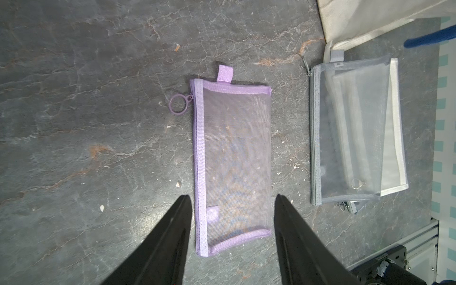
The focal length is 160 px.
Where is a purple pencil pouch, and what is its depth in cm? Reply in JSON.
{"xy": [234, 153], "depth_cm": 22.9}
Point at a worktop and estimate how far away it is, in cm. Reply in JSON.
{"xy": [86, 147], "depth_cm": 16.6}
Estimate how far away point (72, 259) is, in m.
0.165
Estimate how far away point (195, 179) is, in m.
0.209
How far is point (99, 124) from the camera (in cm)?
17.0
